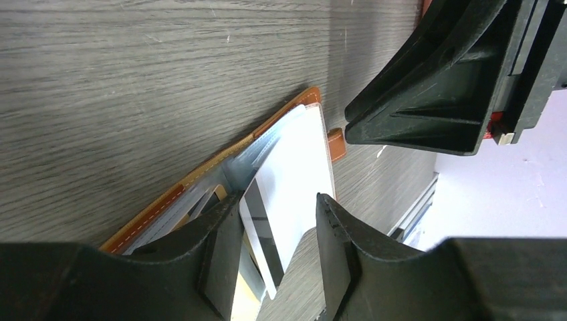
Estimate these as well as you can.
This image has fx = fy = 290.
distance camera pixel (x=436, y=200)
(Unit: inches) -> 24.4 inches
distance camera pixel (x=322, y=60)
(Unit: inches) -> 7.5 inches
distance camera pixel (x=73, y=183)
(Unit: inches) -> 3.9 inches
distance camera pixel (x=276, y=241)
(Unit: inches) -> 6.6 inches
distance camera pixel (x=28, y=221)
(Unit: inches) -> 3.6 inches
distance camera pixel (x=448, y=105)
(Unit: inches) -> 6.7 inches
